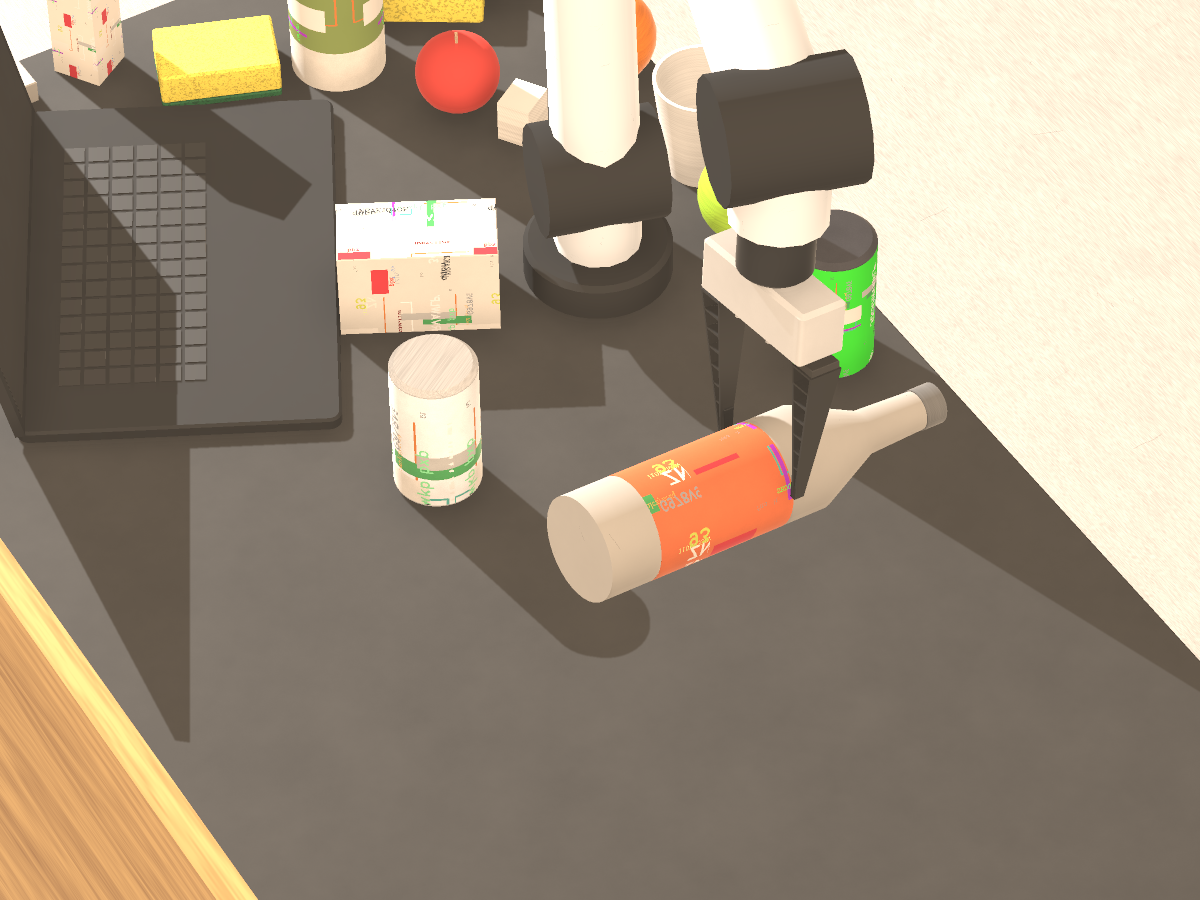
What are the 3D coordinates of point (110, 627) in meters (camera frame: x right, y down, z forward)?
(-0.354, 0.129, 3.763)

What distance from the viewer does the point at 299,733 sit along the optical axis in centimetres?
369.1

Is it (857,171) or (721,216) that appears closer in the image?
(857,171)

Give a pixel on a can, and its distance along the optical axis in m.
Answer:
[435,419], 3.771 m

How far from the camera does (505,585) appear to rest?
3788 mm

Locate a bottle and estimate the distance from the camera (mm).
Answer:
[717,493], 3475 mm

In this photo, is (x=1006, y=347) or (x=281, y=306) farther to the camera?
(x=1006, y=347)

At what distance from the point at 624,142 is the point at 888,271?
1.23 m

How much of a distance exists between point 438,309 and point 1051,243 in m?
1.30

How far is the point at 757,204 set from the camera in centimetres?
336.3

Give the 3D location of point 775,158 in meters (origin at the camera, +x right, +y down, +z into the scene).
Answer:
(0.112, -0.186, 3.322)

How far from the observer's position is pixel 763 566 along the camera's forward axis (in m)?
3.80

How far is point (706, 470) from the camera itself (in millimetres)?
3478

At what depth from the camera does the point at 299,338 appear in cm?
394.9

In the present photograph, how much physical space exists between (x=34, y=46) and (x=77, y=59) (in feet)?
3.91

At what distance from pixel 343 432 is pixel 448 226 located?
17.9 centimetres

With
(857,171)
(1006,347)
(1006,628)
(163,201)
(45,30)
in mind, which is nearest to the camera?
(857,171)

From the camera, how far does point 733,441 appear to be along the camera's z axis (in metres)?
3.50

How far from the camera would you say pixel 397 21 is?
13.828ft
